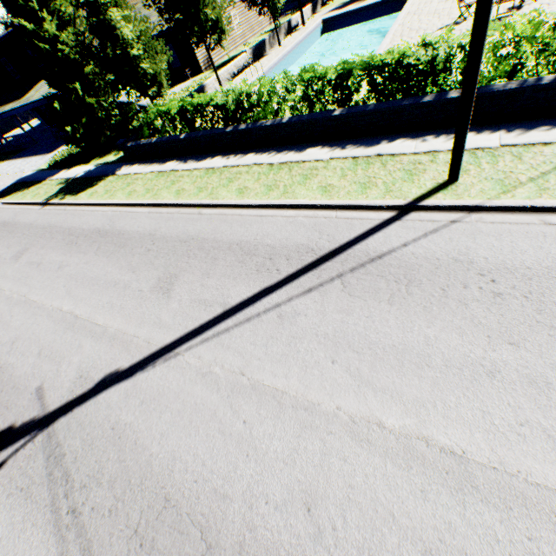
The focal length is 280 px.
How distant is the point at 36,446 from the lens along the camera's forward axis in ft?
15.9

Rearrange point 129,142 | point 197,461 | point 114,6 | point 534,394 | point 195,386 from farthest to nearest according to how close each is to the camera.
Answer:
1. point 129,142
2. point 114,6
3. point 195,386
4. point 197,461
5. point 534,394

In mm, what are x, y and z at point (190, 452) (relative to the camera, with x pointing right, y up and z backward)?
(-1262, -2518, -4020)

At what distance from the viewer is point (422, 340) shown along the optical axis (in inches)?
161

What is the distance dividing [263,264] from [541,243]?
491cm

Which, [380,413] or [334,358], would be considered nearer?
[380,413]

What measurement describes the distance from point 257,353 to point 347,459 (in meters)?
2.03

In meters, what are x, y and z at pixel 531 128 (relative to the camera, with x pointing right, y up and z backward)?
(5.79, 3.42, -6.35)

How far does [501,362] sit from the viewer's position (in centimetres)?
361

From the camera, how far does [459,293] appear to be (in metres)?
4.39

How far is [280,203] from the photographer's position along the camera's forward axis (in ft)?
24.1

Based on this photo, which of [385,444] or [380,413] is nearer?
[385,444]

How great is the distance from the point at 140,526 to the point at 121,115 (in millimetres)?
20671

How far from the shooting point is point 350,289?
504 centimetres

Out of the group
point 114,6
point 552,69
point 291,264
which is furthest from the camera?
point 114,6

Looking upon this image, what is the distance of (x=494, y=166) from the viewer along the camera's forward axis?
5875 mm

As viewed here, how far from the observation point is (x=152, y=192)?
1035 cm

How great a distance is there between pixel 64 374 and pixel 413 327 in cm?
677

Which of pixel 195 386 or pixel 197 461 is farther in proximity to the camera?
pixel 195 386

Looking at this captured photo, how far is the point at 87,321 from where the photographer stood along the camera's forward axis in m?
6.69

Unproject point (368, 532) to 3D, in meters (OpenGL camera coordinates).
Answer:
(0.97, -2.70, -2.96)

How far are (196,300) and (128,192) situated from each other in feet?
25.0

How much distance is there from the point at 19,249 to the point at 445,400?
14.4 meters
